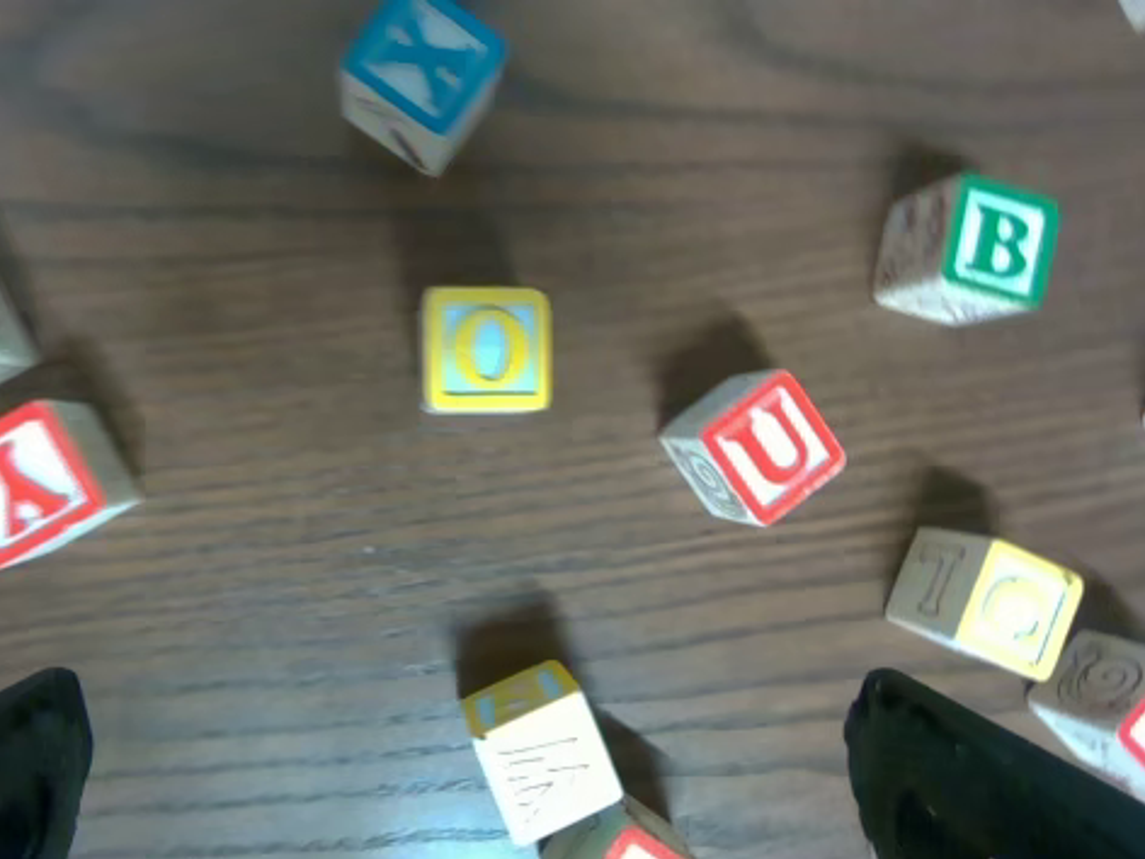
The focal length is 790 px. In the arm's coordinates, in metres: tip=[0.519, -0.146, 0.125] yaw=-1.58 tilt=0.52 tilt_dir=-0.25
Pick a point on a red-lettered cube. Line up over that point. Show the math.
Red-lettered cube: pixel (750, 440)
Where the gripper would land: (398, 579)
Gap right in the picture: about 0.087 m
Gap up in the picture: about 0.039 m
Picture right, in the arm's axes = (cos(yaw), sin(yaw)) = (cos(-1.58), sin(-1.58)) = (-0.009, -1.000)
Picture up, in the arm's axes = (-sin(yaw), cos(yaw)) = (1.000, -0.009)
Move = gap right * picture right + gap up * picture up = 0.087 * (-0.009, -1.000) + 0.039 * (1.000, -0.009) = (0.038, -0.087) m
Goal = tip + move = (0.519, -0.146) + (0.038, -0.087) = (0.557, -0.233) m
Length of the move = sqrt(0.038^2 + (-0.087)^2) = 0.095 m
Lined up already (within 0.02 m)? 0.095 >= 0.02, so no
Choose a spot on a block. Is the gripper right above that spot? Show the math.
Block: pixel (32, 481)
Where the gripper would land: (398, 579)
Gap right in the picture: about -0.086 m
Gap up in the picture: about 0.027 m
Picture right, in the arm's axes = (cos(yaw), sin(yaw)) = (cos(-1.58), sin(-1.58)) = (-0.009, -1.000)
Picture up, in the arm's axes = (-sin(yaw), cos(yaw)) = (1.000, -0.009)
Move = gap right * picture right + gap up * picture up = -0.086 * (-0.009, -1.000) + 0.027 * (1.000, -0.009) = (0.028, 0.086) m
Goal = tip + move = (0.519, -0.146) + (0.028, 0.086) = (0.547, -0.060) m
Length of the move = sqrt(0.028^2 + 0.086^2) = 0.090 m
Lined up (within 0.02 m)? 0.090 >= 0.02, so no
